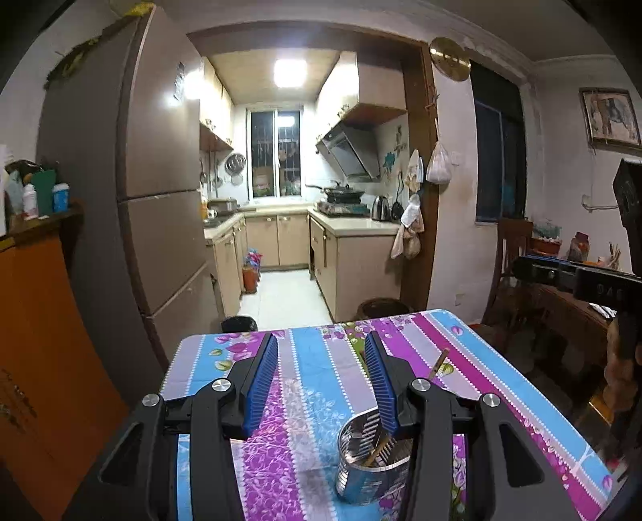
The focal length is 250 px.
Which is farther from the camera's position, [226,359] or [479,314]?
[479,314]

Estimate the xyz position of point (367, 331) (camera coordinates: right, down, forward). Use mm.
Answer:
(123, 152, 623)

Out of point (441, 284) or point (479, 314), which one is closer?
point (441, 284)

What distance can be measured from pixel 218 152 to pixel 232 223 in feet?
4.851

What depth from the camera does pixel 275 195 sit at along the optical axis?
342.4 centimetres

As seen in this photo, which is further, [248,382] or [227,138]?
[227,138]

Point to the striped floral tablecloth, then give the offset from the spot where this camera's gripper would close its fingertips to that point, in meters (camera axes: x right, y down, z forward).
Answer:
(321, 380), offset (0.003, 0.180, 0.331)

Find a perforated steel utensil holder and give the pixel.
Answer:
(369, 461)

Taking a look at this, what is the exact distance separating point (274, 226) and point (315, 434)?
9.282ft

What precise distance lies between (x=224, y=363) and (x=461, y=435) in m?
0.505

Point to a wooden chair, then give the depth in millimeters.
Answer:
[505,273], 1586 millimeters

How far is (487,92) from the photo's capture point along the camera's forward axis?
1.213m

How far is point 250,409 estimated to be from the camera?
0.070 meters

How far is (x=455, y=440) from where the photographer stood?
30.4 cm

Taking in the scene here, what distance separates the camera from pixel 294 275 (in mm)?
3085

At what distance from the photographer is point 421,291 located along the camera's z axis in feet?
5.333

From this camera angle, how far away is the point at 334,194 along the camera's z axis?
86.69 inches

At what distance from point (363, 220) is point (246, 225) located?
1.562 metres

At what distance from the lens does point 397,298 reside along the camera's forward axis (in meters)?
1.891

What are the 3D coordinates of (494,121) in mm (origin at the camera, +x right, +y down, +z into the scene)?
(1373, -1198, 1303)
